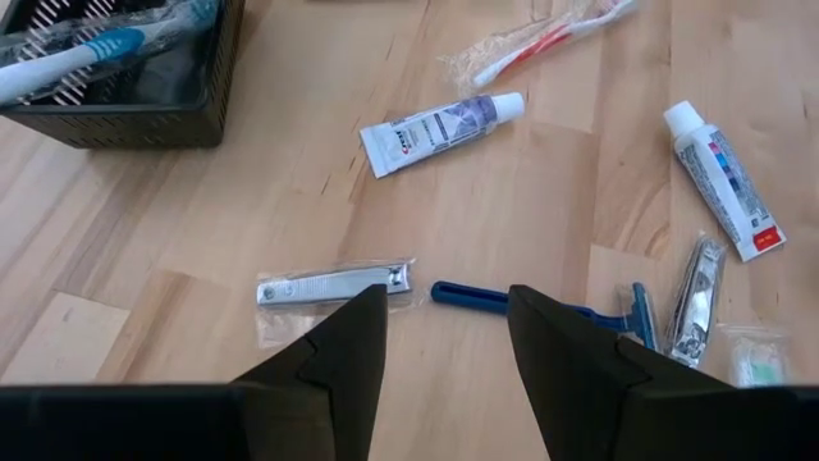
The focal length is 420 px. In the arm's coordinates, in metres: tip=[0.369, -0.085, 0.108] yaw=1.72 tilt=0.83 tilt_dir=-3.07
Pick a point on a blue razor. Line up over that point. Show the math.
Blue razor: pixel (476, 297)
Where the gripper would land: (417, 374)
Error right in the picture ≈ 0.031 m
Error up in the picture ≈ 0.037 m
Picture right, in the arm's axes = (cos(yaw), sin(yaw)) = (cos(1.72), sin(1.72)) = (-0.149, 0.989)
Picture up, in the arm's axes = (-sin(yaw), cos(yaw)) = (-0.989, -0.149)
Move = error right · picture right + error up · picture up = 0.031 · (-0.149, 0.989) + 0.037 · (-0.989, -0.149) = (-0.041, 0.025) m
New position = tip + move = (0.369, -0.085) + (-0.041, 0.025) = (0.328, -0.060) m
Distance to move = √((-0.041)² + 0.025²) = 0.048 m
Lined up before moving (within 0.02 m)? 0.048 ≥ 0.02, so no
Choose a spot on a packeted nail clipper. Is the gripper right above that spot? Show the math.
Packeted nail clipper: pixel (335, 284)
Where the gripper would land: (417, 374)
Error right in the picture ≈ -0.042 m
Error up in the picture ≈ 0.042 m
Picture right, in the arm's axes = (cos(yaw), sin(yaw)) = (cos(1.72), sin(1.72)) = (-0.149, 0.989)
Picture up, in the arm's axes = (-sin(yaw), cos(yaw)) = (-0.989, -0.149)
Move = error right · picture right + error up · picture up = -0.042 · (-0.149, 0.989) + 0.042 · (-0.989, -0.149) = (-0.035, -0.048) m
New position = tip + move = (0.369, -0.085) + (-0.035, -0.048) = (0.334, -0.133) m
Distance to move = √((-0.035)² + (-0.048)²) = 0.059 m
Lined up (within 0.02 m)? 0.059 ≥ 0.02, so no
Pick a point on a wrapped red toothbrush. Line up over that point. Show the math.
Wrapped red toothbrush: pixel (544, 36)
Where the gripper would land: (417, 374)
Error right in the picture ≈ 0.090 m
Error up in the picture ≈ 0.225 m
Picture right, in the arm's axes = (cos(yaw), sin(yaw)) = (cos(1.72), sin(1.72)) = (-0.149, 0.989)
Picture up, in the arm's axes = (-sin(yaw), cos(yaw)) = (-0.989, -0.149)
Move = error right · picture right + error up · picture up = 0.090 · (-0.149, 0.989) + 0.225 · (-0.989, -0.149) = (-0.236, 0.055) m
New position = tip + move = (0.369, -0.085) + (-0.236, 0.055) = (0.133, -0.030) m
Distance to move = √((-0.236)² + 0.055²) = 0.242 m
Lined up before moving (within 0.02 m)? 0.242 ≥ 0.02, so no
